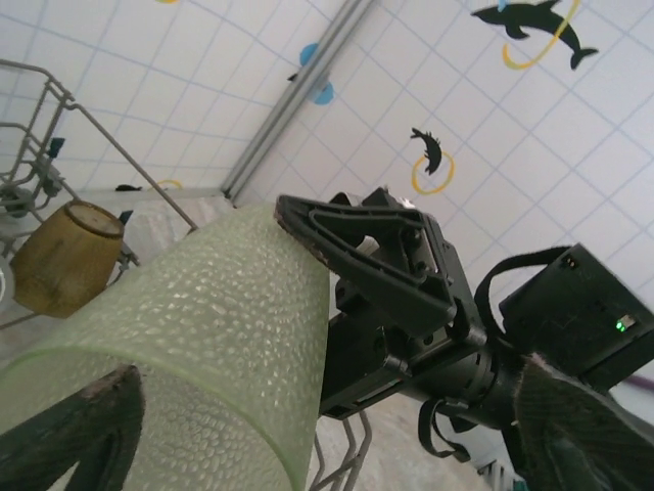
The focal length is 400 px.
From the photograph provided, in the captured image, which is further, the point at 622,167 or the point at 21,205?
the point at 622,167

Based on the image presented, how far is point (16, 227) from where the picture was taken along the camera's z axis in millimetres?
420

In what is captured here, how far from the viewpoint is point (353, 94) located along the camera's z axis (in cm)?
73.1

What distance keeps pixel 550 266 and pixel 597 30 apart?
1.781ft

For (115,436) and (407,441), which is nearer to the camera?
(115,436)

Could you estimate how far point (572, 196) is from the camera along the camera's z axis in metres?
0.61

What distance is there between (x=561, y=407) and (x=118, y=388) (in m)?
0.09

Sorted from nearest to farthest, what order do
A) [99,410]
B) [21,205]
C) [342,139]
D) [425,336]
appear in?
[99,410] → [425,336] → [21,205] → [342,139]

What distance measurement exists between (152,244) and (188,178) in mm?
218

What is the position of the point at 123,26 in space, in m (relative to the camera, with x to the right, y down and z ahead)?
(-0.225, -0.245, 0.440)

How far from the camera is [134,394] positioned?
0.09 meters

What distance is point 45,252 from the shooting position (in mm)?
308

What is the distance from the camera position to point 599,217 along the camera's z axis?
0.60 m

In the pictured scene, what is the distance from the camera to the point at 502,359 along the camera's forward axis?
223mm

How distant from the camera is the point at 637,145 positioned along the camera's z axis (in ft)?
1.87

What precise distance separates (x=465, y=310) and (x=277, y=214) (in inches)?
3.55

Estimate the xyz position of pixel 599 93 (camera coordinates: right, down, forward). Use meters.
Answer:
(0.400, -0.225, 0.579)
